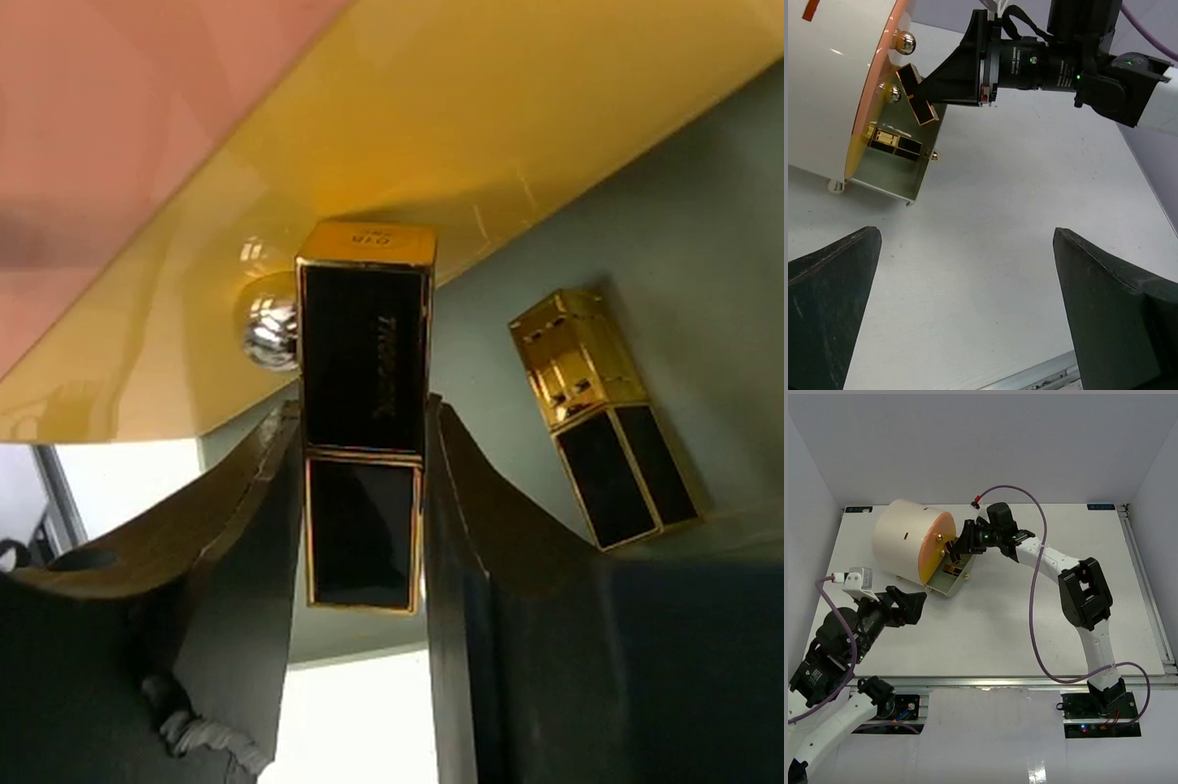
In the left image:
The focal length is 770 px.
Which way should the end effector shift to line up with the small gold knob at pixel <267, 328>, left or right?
left
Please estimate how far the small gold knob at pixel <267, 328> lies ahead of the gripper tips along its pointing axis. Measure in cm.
roughly 1.9 cm
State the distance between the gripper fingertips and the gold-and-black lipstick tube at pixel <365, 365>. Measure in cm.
roughly 2.0 cm
